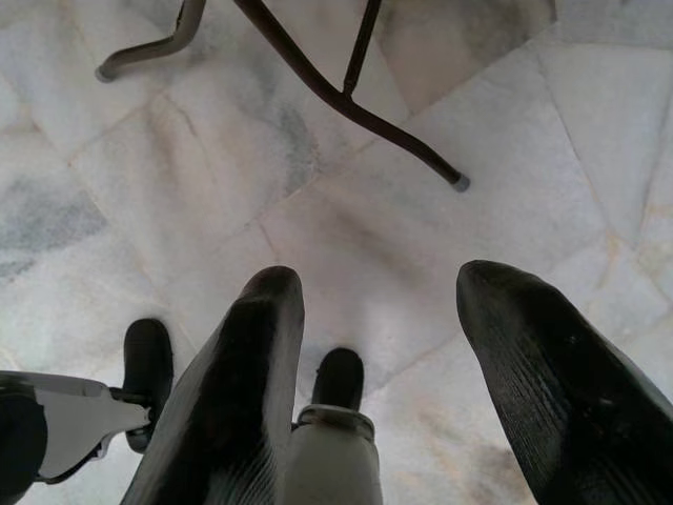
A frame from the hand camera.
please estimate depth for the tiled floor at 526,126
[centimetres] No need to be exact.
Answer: Close to 68 centimetres.
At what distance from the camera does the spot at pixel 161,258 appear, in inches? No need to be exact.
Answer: The spot at pixel 161,258 sits about 27 inches away.
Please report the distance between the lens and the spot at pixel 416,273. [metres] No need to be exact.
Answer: About 0.66 metres.
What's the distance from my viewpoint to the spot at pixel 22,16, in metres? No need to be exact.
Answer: 0.75 metres or so.
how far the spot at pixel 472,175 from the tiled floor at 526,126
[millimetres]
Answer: Around 119 millimetres.
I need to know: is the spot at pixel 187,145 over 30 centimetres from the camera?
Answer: Yes.
